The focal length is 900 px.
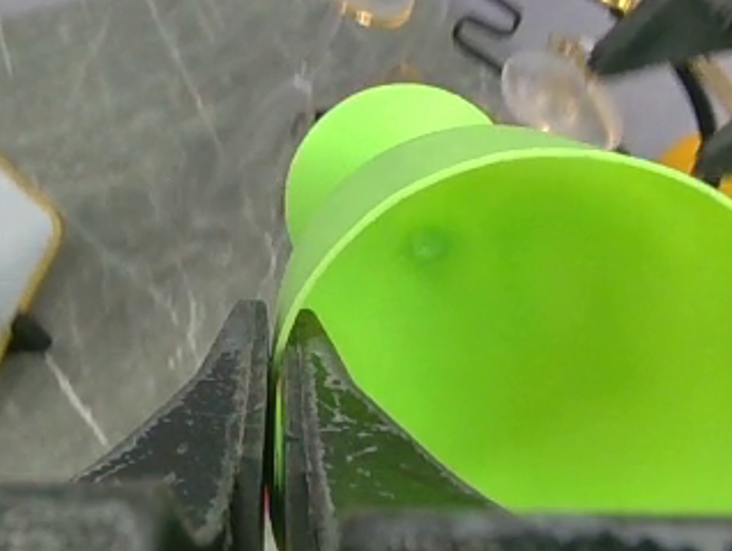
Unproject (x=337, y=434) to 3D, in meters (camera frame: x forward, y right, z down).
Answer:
(0.092, -0.003, 0.016)

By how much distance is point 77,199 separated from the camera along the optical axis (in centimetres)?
65.0

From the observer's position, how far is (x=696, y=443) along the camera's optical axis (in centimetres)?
16.5

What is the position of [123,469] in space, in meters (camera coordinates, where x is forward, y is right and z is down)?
(0.081, -0.022, 0.017)

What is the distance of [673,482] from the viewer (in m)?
0.167

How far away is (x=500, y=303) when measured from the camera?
0.655ft

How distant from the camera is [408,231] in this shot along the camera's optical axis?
7.95 inches

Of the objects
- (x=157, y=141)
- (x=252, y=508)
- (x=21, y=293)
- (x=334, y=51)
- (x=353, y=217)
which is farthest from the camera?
(x=334, y=51)

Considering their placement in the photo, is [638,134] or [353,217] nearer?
[353,217]

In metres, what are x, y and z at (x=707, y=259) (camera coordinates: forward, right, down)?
(0.155, 0.056, -0.003)

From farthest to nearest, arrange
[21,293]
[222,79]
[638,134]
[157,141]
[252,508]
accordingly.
[638,134] > [222,79] > [157,141] > [21,293] > [252,508]

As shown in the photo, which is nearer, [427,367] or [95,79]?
[427,367]

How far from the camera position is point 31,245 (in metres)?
0.575

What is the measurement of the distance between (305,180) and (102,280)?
382 millimetres

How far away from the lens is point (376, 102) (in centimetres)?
27.2

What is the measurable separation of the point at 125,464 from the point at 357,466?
0.84 inches

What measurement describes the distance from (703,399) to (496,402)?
0.045 m

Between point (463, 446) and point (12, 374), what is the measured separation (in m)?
0.434

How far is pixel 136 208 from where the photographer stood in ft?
2.184

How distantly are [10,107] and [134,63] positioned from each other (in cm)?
12.3

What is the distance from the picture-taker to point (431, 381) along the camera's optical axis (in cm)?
20.1

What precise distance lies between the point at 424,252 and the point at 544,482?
5.5 cm

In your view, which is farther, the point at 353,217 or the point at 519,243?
the point at 519,243
